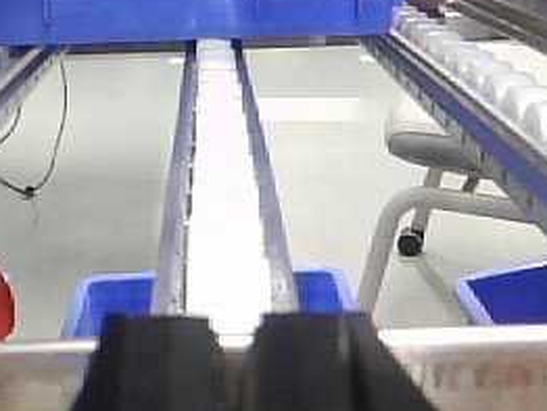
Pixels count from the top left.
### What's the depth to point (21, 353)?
about 20cm

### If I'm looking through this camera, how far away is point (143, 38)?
about 68cm

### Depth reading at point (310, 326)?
about 11cm

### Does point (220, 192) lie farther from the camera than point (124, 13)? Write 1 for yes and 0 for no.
0

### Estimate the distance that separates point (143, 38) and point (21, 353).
about 50cm

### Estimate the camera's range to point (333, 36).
about 71cm

